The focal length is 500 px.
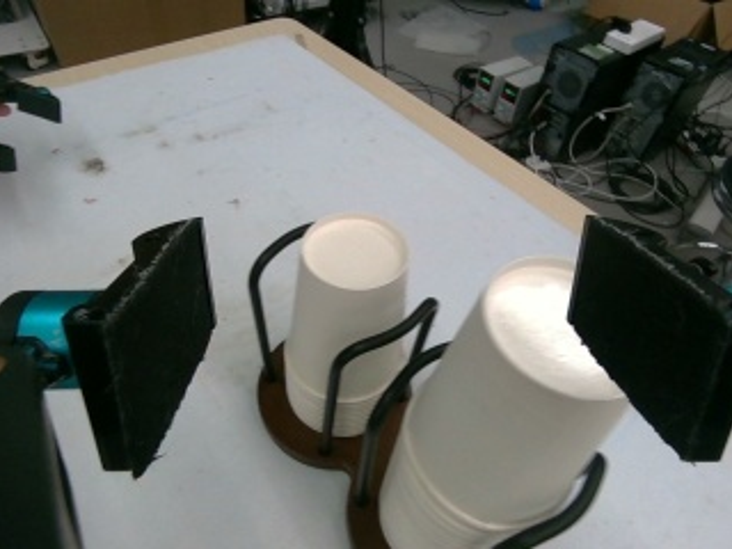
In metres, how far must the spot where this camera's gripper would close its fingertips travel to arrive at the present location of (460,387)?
0.066

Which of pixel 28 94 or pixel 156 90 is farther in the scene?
pixel 156 90

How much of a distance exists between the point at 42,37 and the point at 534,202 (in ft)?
6.656

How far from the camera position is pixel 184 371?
3.65 inches

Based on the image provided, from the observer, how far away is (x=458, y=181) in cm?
53.0

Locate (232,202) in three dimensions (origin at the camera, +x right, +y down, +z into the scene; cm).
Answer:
(-13.0, -7.0, 47.9)

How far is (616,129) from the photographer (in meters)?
1.697

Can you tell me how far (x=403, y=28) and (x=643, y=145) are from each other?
4.334ft

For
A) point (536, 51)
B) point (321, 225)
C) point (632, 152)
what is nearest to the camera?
point (321, 225)

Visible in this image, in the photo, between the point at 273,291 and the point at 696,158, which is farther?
the point at 696,158

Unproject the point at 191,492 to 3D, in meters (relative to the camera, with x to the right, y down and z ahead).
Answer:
(-0.107, 0.134, 0.300)

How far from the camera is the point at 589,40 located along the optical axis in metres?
1.566

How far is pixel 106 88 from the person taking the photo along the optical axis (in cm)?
60.2

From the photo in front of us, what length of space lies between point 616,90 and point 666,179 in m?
0.363

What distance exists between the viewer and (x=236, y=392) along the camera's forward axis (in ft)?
1.138

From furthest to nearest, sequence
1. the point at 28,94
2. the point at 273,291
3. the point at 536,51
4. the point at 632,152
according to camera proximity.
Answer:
the point at 536,51
the point at 632,152
the point at 28,94
the point at 273,291

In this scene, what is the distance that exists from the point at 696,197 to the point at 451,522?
1777 millimetres

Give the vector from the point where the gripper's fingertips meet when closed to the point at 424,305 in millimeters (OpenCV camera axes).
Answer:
(23, 9, 138)

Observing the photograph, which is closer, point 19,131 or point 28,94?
point 28,94

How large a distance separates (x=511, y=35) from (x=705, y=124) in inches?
40.03

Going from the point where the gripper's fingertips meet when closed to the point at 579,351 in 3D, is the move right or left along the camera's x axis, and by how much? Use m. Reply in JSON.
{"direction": "right", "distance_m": 0.056}

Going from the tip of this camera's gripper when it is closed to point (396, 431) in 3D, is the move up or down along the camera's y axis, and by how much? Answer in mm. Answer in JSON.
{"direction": "down", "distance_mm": 97}

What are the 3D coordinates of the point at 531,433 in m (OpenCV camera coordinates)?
(0.049, 0.048, 0.150)

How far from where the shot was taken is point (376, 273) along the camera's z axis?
0.236 meters

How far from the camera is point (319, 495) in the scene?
0.307 m

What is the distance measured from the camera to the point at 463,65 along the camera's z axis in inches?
87.16

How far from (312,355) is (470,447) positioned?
0.393 ft
